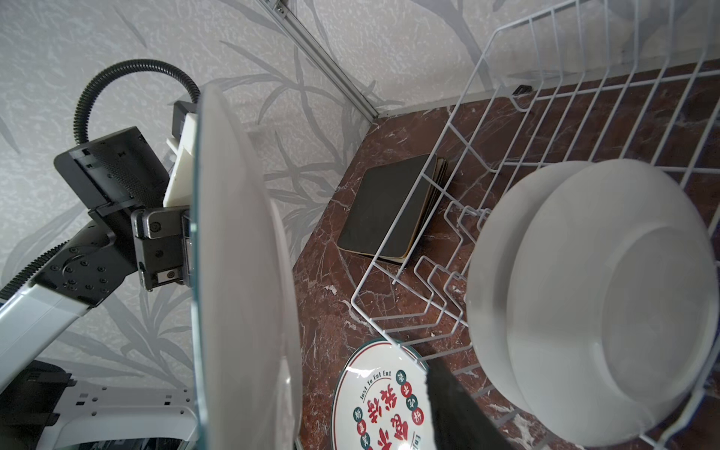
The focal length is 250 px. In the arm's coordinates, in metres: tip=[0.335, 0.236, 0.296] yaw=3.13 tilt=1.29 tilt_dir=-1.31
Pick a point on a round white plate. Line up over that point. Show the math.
Round white plate: at (613, 293)
Spot straight below the gripper: (545, 425)
Error right in the image ≈ 0.093 m
Error up in the image ≈ 0.047 m
Image right, in the arm's axes = (cos(yaw), sin(yaw)) = (cos(3.13), sin(3.13)) = (-1.000, 0.012)
Image up, in the arm's axes = (-sin(yaw), cos(yaw)) = (-0.012, -1.000)
Move = error right * image right + error up * image up = 0.093 * (-1.000, 0.012) + 0.047 * (-0.012, -1.000) = (-0.094, -0.046) m
Goal = tip + move = (0.335, 0.236) + (-0.094, -0.046) = (0.241, 0.190) m
Length of the move = sqrt((-0.094)^2 + (-0.046)^2) = 0.105 m
Already lined up (within 0.02 m)? 0.105 >= 0.02, so no
